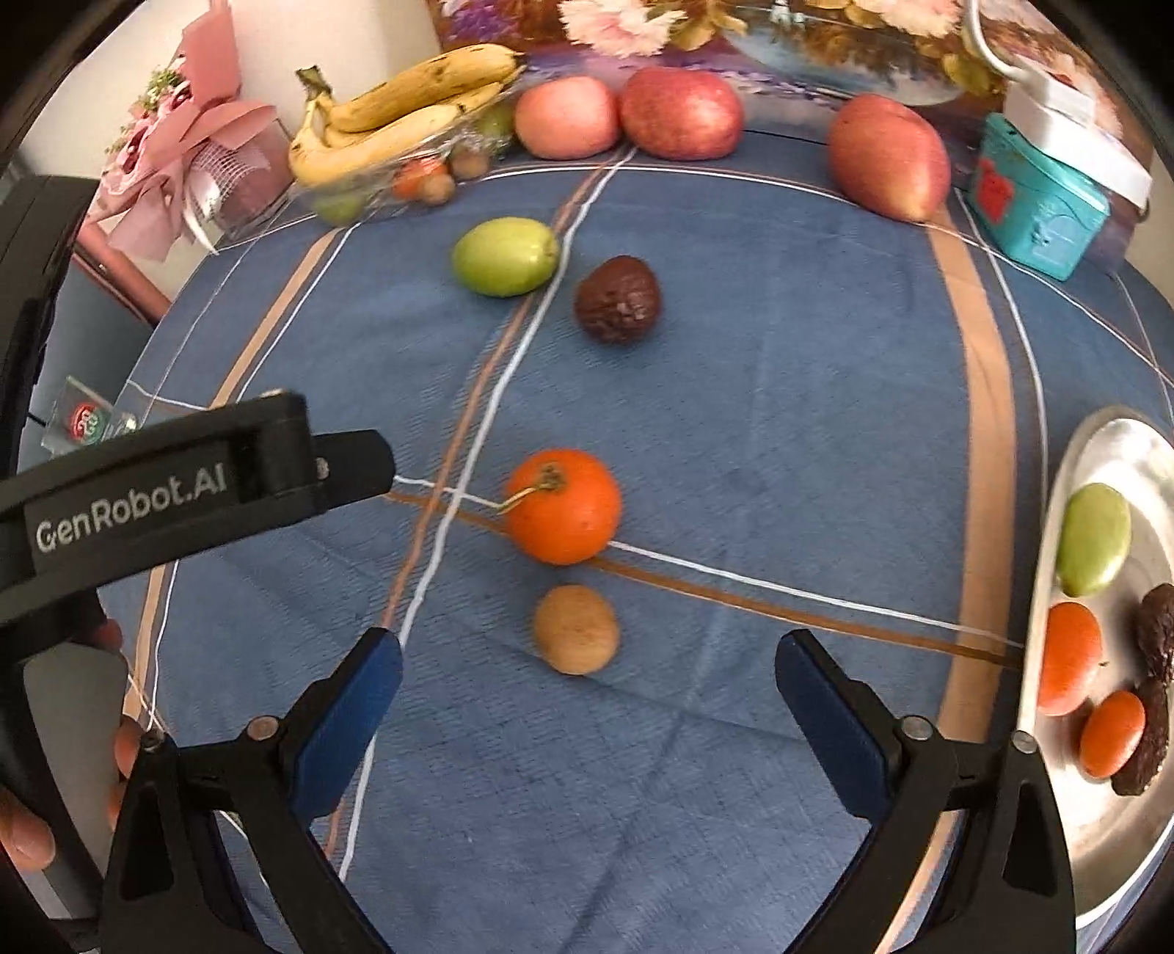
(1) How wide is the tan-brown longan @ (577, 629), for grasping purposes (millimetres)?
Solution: I'd say 25 millimetres.
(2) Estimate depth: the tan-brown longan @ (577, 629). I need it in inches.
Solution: I'd say 4.7 inches.
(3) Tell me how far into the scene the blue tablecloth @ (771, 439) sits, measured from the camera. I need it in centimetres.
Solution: Roughly 14.3 centimetres from the viewpoint.
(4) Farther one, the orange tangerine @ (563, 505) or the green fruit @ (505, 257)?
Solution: The green fruit, by depth.
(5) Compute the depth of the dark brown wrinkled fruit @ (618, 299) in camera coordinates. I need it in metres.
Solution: It's about 0.149 metres away.
